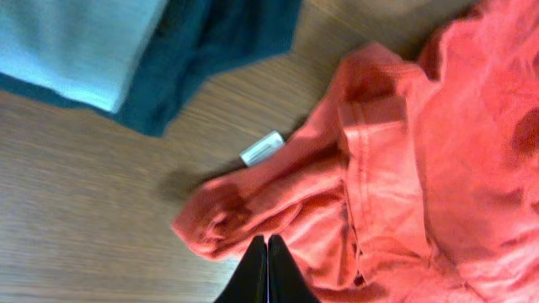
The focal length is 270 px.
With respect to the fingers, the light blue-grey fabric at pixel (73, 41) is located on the left.
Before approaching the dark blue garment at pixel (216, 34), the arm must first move three centimetres left and six centimetres up.
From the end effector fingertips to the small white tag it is twelve centimetres.
